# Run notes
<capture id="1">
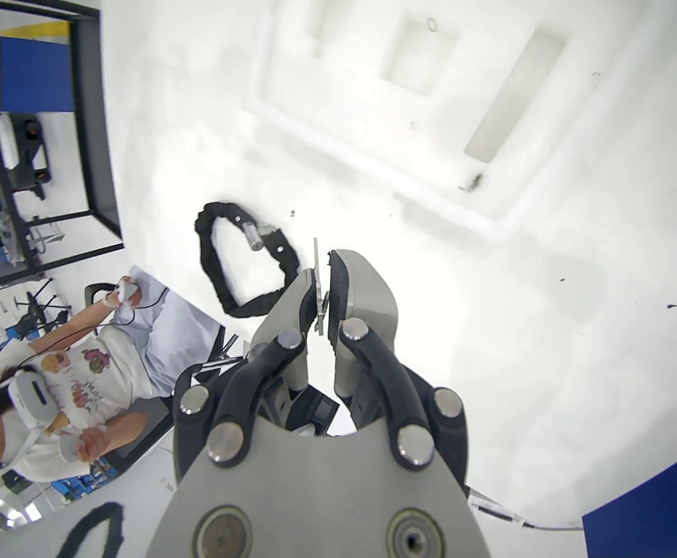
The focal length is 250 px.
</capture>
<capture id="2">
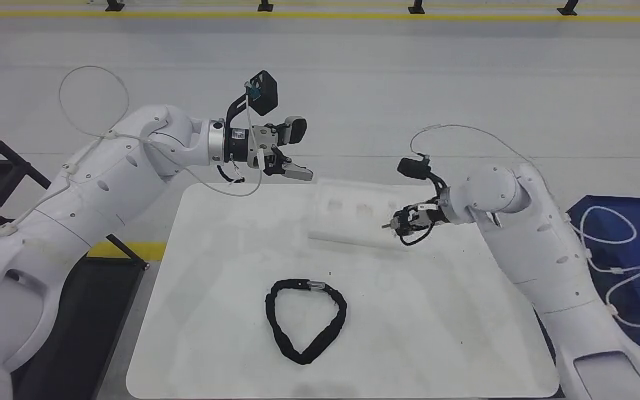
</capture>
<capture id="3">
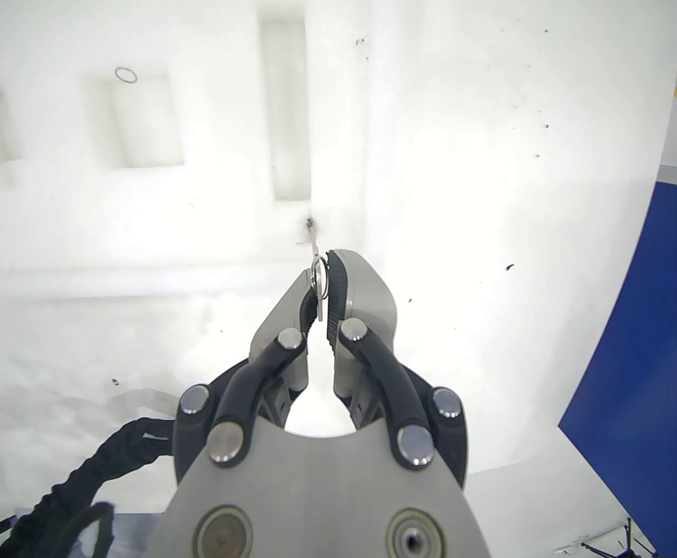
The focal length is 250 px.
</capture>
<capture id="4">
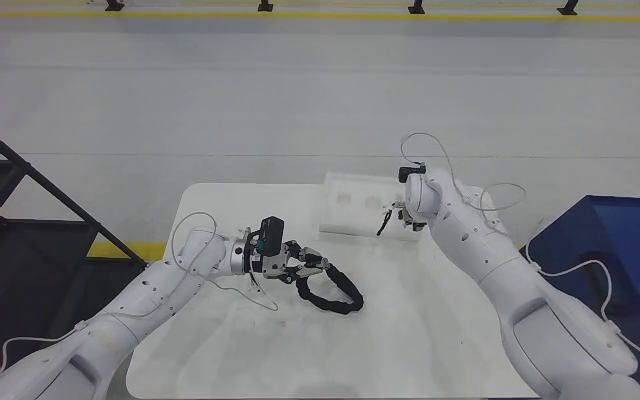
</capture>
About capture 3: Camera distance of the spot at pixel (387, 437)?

approx. 2.4 inches

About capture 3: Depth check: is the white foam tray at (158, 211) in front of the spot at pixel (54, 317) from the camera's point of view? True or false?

true

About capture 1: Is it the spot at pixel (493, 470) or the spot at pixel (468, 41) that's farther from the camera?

the spot at pixel (493, 470)

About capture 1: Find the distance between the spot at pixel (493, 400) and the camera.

approx. 11.9 inches

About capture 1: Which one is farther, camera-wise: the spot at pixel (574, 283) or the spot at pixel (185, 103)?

the spot at pixel (185, 103)

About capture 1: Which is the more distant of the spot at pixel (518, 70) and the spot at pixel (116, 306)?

the spot at pixel (116, 306)

